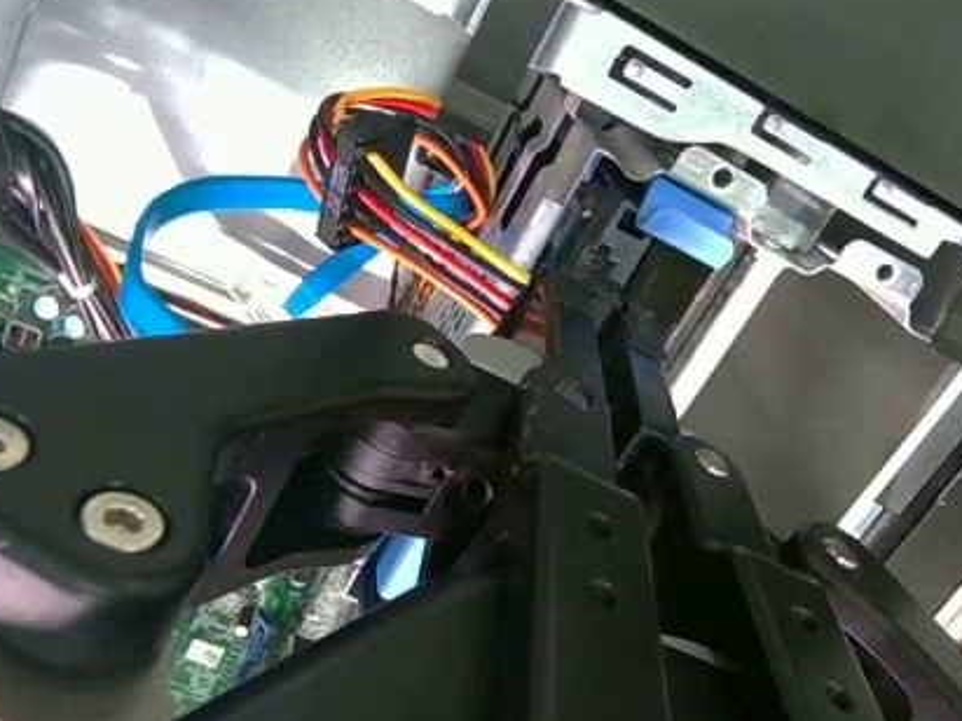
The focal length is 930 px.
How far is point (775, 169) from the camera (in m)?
0.146
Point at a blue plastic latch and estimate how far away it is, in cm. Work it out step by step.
Location: (696, 225)
Edges: (644, 199), (734, 246)
Size in the image = √((734 − 644)² + (246 − 199)²) = 102 px
Physical size ≈ 1.7 cm
Depth = focal length × physical size / size in the image = 930 × 1.7 / 102 = 15.5 cm
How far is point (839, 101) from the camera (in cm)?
13.5
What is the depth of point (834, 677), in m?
0.090
